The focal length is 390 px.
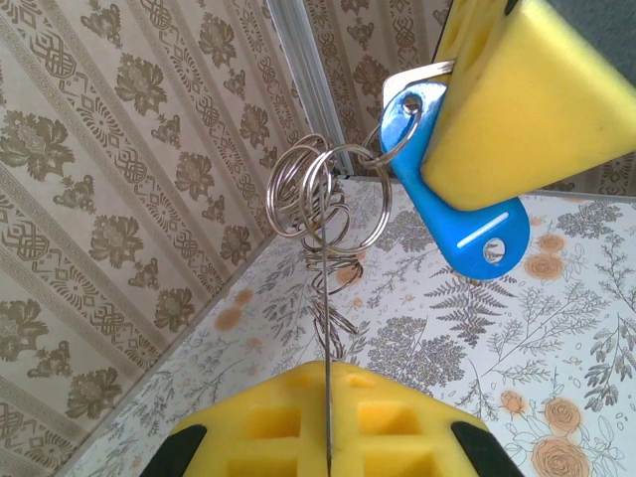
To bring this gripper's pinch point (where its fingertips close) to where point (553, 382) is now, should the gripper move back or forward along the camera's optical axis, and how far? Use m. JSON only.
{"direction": "forward", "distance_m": 0.259}

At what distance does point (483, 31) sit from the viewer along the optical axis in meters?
0.077

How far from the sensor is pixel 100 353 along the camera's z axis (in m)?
0.487

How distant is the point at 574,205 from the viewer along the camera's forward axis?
507mm

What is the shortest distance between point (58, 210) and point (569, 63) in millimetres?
492

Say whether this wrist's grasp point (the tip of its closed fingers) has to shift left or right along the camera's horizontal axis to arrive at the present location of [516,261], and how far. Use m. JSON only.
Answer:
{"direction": "right", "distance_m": 0.044}

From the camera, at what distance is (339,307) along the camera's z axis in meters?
0.500

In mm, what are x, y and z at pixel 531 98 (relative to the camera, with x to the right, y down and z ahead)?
(37, -25, 68)

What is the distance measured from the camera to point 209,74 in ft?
1.807

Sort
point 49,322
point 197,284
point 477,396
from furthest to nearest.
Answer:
point 197,284, point 49,322, point 477,396

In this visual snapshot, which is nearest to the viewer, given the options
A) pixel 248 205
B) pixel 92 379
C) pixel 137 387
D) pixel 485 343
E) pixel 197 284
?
pixel 485 343

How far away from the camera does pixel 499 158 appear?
0.251 feet

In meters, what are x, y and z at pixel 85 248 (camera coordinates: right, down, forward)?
(-0.279, 0.012, 0.455)

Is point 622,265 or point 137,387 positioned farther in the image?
point 137,387

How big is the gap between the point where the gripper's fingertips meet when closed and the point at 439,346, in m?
0.355

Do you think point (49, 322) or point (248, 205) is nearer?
point (49, 322)

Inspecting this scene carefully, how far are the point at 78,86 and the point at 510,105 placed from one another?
486 millimetres

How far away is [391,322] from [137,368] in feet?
1.157

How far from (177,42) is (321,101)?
0.925ft

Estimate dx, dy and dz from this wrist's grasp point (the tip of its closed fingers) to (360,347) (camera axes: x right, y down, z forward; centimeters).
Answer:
(4.3, 9.0, 35.1)

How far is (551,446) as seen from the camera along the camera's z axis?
31.6 centimetres

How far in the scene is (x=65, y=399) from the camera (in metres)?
0.460

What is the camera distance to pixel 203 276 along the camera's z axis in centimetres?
59.6

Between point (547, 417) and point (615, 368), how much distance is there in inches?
3.17

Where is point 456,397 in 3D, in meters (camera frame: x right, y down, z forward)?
(0.130, 0.151, 0.369)

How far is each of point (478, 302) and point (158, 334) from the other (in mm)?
430

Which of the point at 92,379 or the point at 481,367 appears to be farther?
the point at 92,379
